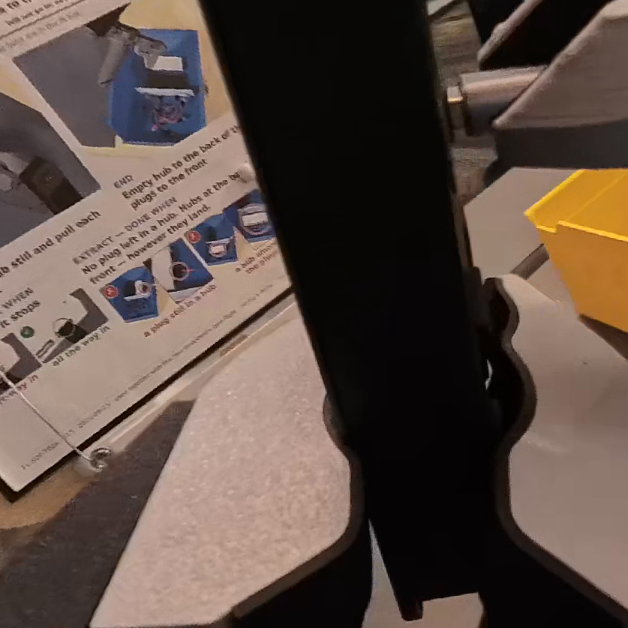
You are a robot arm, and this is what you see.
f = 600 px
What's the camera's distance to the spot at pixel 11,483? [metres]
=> Approximately 0.361 metres.
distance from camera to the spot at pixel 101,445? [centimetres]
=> Approximately 36.1 centimetres.
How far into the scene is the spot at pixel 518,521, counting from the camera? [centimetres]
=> Approximately 6.9 centimetres.
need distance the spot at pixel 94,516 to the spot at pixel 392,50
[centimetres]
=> Approximately 6.4 centimetres.
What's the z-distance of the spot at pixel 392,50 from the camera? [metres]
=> Approximately 0.060 metres.
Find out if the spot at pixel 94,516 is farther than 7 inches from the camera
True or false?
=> False.
